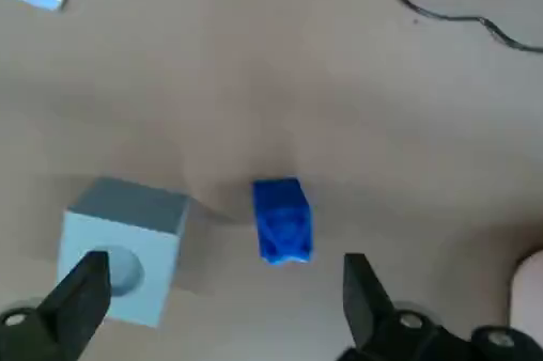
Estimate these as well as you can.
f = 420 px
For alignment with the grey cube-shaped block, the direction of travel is left.
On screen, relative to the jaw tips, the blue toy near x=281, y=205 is higher.
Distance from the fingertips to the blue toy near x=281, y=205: 20.4 cm.
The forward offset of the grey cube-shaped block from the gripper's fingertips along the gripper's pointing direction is 17.3 cm.
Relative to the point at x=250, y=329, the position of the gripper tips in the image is higher.
